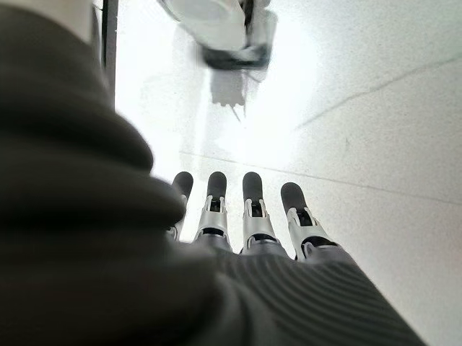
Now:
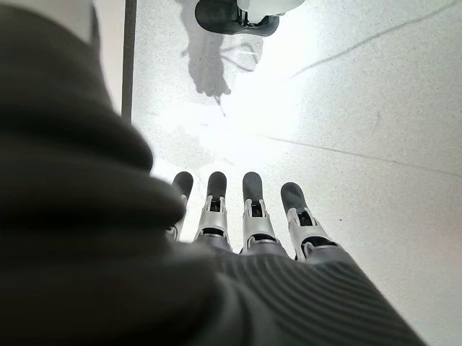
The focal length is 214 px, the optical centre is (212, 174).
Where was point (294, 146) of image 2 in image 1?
[267, 172]
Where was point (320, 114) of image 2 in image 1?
[290, 142]
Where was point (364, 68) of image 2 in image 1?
[328, 98]
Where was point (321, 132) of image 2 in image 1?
[292, 159]
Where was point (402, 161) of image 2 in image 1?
[376, 186]
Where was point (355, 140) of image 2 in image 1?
[326, 166]
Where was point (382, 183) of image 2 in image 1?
[358, 208]
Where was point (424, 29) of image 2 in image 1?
[386, 59]
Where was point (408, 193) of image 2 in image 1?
[386, 218]
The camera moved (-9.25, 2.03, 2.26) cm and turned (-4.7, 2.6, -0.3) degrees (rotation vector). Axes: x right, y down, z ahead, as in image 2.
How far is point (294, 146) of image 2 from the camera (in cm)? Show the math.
Match in image 1: (267, 172)
Lens distortion: small
Corrected for the turn = (267, 172) rotated by (4.7, -2.6, 0.3) degrees = (257, 155)
Parallax in x = 257 - 294 = -37 px
Pixels from centre = 257 - 212 = 45 px
Depth = (focal length * move right - pixels from centre * move ahead) / parallax = (214 * (-9.25) - 45 * 2.26) / (-37) = (-1979.5 - 101.7) / (-37) = -2081.2 / (-37) = 56.2 cm
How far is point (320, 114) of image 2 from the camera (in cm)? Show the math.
Match in image 1: (290, 142)
Lens distortion: small
Corrected for the turn = (290, 142) rotated by (4.7, -2.6, 0.3) degrees = (280, 125)
Parallax in x = 280 - 320 = -40 px
Pixels from centre = 280 - 212 = 68 px
Depth = (focal length * move right - pixels from centre * move ahead) / parallax = (214 * (-9.25) - 68 * 2.26) / (-40) = (-1979.5 - 153.68) / (-40) = -2133.18 / (-40) = 53.3 cm
